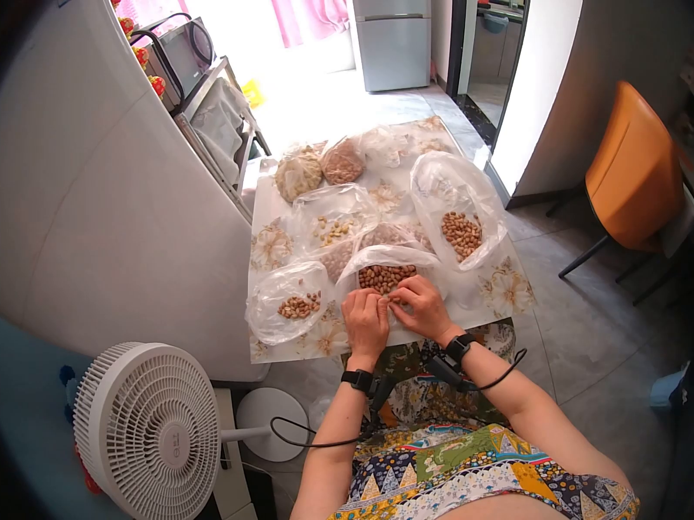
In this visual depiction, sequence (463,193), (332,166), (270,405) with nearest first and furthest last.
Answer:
(463,193)
(332,166)
(270,405)

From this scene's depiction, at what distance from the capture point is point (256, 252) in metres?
0.618

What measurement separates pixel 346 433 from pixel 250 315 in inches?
10.86

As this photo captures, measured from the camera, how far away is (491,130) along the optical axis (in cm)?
143.9

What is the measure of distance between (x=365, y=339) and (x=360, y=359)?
38 mm

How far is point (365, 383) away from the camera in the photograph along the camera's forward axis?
424 millimetres

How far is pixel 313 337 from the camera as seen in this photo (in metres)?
0.509

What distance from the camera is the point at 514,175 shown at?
3.737 ft

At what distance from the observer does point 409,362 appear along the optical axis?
55.8 centimetres

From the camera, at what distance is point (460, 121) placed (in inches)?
58.49

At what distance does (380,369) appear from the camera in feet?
1.685

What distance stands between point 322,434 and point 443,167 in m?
0.653

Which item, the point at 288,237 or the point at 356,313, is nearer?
the point at 356,313

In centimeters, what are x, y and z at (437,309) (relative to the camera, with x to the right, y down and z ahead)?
(15.5, 8.7, 43.5)

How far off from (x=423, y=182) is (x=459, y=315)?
30.3 centimetres

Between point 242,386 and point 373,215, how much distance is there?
0.883 metres

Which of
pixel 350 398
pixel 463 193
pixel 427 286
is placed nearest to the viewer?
pixel 350 398

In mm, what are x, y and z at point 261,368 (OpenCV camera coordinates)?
(-339, 419, 937)

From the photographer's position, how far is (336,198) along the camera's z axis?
0.645m

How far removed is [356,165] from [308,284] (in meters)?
0.327

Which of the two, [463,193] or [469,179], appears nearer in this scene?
[469,179]

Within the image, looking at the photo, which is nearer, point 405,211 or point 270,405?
point 405,211

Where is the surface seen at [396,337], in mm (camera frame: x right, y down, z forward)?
(92, 145, 478)
